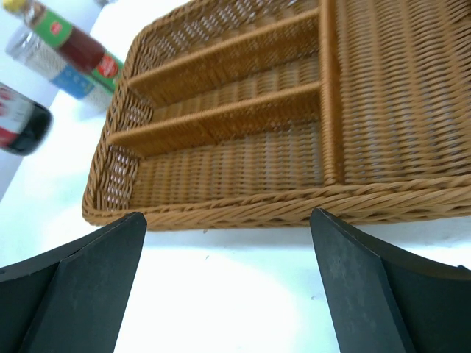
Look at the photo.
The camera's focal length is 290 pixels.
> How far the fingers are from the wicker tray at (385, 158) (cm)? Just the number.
14.9
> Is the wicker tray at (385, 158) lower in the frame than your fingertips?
no
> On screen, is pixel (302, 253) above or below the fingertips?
below
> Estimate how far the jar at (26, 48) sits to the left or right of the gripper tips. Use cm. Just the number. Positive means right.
-28.3
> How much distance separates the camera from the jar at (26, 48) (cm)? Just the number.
39.5
